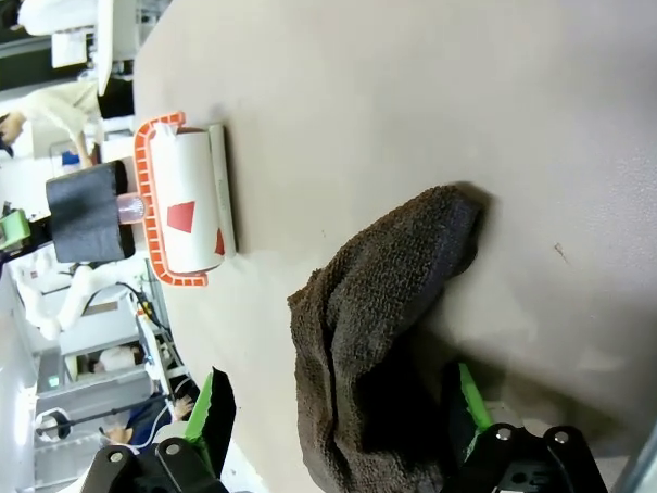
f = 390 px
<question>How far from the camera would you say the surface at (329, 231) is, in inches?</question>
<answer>approximately 8.2 in</answer>
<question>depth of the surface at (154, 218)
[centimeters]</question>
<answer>approximately 29.7 cm</answer>
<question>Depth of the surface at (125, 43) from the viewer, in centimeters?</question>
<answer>approximately 119.5 cm</answer>
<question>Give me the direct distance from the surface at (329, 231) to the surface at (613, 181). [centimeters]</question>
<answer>approximately 14.3 cm</answer>
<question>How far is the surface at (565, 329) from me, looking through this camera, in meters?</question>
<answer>approximately 0.107 m</answer>
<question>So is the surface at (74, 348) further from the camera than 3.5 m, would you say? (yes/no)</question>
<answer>yes</answer>
